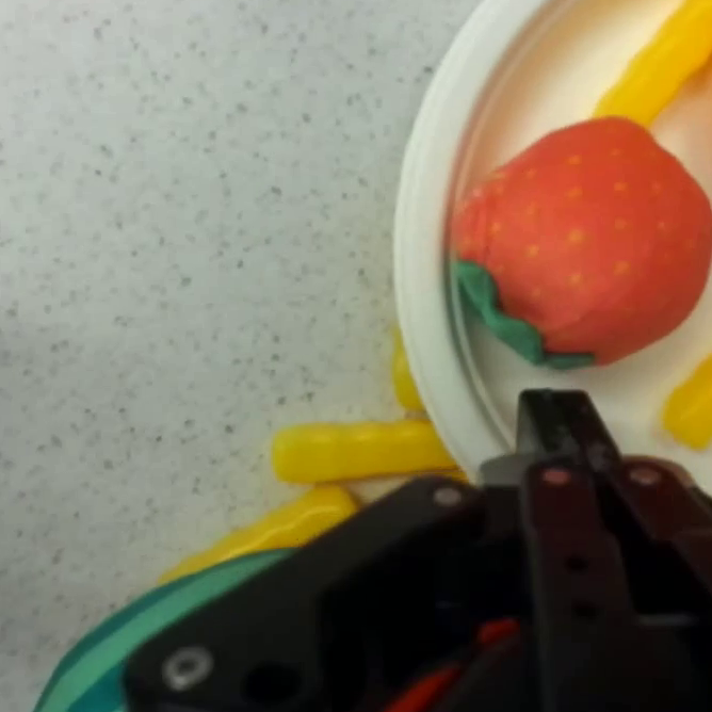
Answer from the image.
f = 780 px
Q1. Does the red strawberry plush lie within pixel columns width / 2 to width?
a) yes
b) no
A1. a

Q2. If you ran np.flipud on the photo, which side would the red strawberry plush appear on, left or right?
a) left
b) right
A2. b

